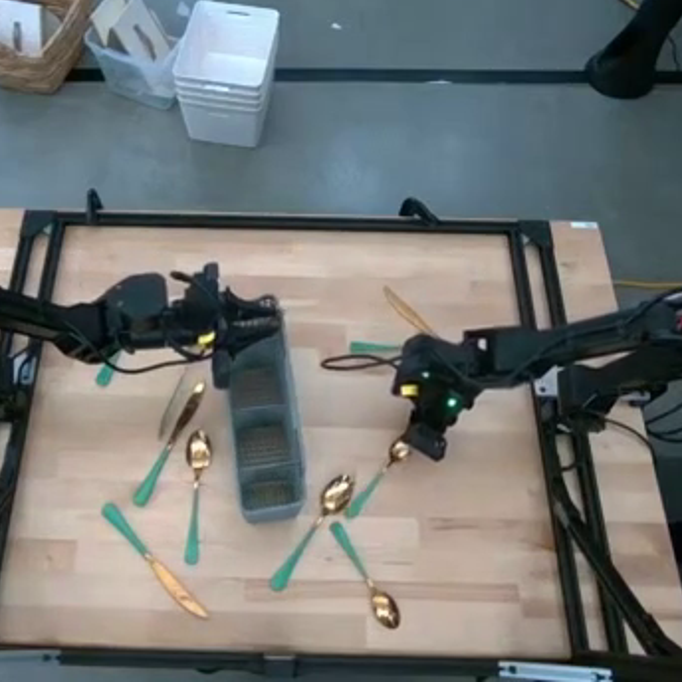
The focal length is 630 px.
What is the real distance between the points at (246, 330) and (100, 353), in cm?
19.7
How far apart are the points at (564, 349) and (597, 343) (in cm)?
4.0
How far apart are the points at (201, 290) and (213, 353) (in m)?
0.086
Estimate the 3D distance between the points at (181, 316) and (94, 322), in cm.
11.4
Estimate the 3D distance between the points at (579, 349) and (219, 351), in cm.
44.3
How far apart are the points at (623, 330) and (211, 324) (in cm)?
50.1
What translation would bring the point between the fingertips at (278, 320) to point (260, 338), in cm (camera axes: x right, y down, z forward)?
-2.5, 2.5, -1.2
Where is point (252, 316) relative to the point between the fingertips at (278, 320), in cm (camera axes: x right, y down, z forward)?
-3.7, -0.6, 0.9
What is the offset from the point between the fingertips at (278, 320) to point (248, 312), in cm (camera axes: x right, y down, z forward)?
-4.2, -1.1, 0.1
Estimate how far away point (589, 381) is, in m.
0.896
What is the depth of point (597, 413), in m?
0.903
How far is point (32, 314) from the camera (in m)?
0.768
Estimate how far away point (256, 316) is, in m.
0.902
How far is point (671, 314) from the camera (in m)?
0.699
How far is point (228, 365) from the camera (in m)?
0.813
